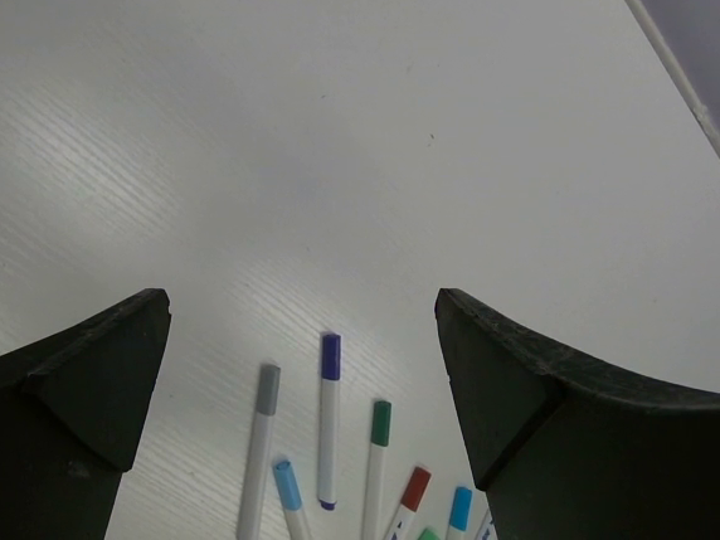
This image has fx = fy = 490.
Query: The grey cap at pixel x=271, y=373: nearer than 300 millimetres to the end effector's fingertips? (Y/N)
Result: Y
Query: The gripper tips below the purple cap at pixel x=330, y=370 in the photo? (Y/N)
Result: N.
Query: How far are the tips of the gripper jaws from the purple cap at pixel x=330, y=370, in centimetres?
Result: 20.4 centimetres, roughly.
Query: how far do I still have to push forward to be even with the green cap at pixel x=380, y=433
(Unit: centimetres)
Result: About 3.7 centimetres along the axis.
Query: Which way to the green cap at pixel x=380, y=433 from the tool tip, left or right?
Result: Should be right.
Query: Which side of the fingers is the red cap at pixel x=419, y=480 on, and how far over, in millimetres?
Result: Best guess: 82 millimetres to the right.
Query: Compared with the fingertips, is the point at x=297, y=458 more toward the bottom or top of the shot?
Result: The point at x=297, y=458 is nearer the bottom of the shot than the fingertips.
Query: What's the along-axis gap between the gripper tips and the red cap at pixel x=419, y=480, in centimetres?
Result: 1.4 centimetres in the pointing direction.
